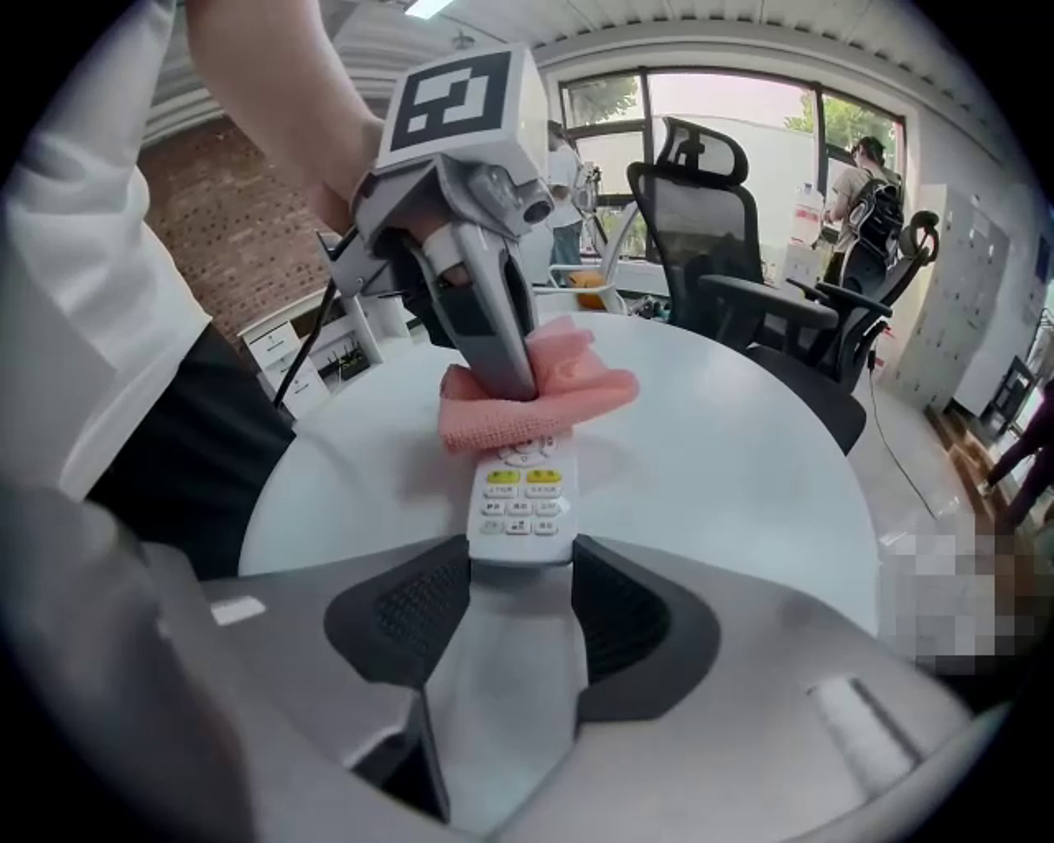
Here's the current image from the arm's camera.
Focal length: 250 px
(1) How broad is the white remote control?
Solution: A grasp on the white remote control requires a jaw opening of about 5.1 cm.
